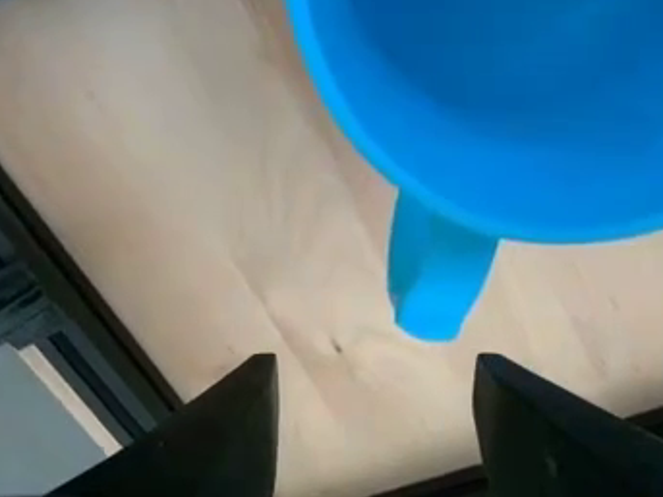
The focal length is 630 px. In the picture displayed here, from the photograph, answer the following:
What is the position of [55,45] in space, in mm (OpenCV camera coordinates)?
(-78, -57, 178)

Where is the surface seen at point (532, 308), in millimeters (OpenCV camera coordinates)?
(66, 20, 206)

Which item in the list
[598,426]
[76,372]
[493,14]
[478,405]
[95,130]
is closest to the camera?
[598,426]

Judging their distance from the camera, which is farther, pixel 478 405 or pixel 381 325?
pixel 381 325

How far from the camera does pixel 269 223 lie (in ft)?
0.654

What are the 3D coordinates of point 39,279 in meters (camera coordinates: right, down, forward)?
(-0.089, 0.009, 0.189)

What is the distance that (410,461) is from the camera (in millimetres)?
241

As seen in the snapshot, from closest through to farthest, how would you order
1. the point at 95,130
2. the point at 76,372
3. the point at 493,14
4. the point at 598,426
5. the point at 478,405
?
1. the point at 598,426
2. the point at 478,405
3. the point at 493,14
4. the point at 95,130
5. the point at 76,372

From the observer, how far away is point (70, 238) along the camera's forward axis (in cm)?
20.6

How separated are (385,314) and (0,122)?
135 millimetres

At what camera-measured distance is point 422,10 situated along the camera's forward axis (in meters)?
0.162

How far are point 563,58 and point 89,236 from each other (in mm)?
152

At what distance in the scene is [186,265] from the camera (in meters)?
0.209

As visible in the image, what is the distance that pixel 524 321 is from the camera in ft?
0.686

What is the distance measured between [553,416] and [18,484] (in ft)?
5.833

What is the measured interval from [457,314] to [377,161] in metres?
0.040

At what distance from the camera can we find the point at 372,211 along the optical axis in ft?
0.639

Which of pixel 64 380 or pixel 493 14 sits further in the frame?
pixel 64 380

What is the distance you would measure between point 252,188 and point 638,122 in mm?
111

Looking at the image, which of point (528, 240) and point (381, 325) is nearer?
point (528, 240)

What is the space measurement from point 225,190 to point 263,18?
2.06 inches

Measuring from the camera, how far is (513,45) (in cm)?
16.4

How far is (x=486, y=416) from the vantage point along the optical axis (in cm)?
9.8
